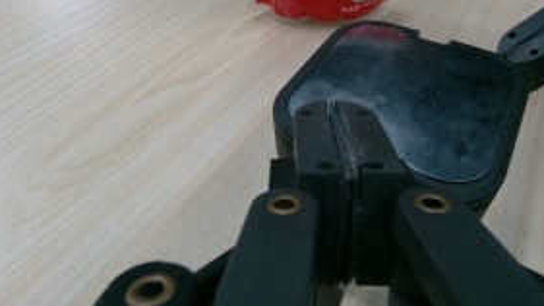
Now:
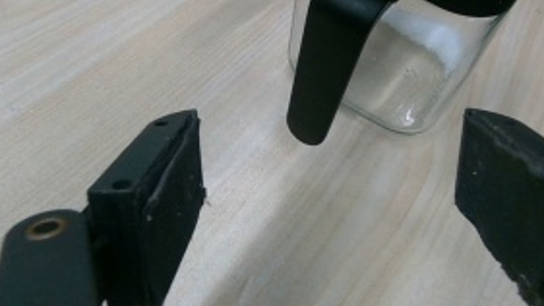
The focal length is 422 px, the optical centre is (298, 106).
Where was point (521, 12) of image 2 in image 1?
[518, 144]
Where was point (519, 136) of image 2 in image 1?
on the gripper
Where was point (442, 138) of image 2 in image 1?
out of view
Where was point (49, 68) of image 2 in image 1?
[57, 283]
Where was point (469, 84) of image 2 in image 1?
hidden
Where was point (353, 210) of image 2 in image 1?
out of view
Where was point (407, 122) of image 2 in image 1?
hidden
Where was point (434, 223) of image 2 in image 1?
out of view
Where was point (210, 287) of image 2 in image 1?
out of view
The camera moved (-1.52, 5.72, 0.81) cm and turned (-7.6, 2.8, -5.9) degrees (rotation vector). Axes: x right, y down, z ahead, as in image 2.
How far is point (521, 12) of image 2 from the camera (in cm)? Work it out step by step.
In image 1: (518, 144)
Lens distortion: small
Without the rotation = (518, 144) rotated by (7.6, -2.8, 5.9) degrees = (489, 108)
Parallax in y = 108 - 12 = 96 px
Pixels from centre = 108 - 106 = 2 px
Depth = (focal length × move down - pixels from centre × move ahead) / parallax = (422 × 5.72 - 2 × 0.81) / 96 = (2413.84 - 1.62) / 96 = 2412.22 / 96 = 25.1 cm
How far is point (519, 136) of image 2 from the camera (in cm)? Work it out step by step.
In image 1: it moves with the camera, so can't triangulate
Estimated depth ≈ 8.6 cm
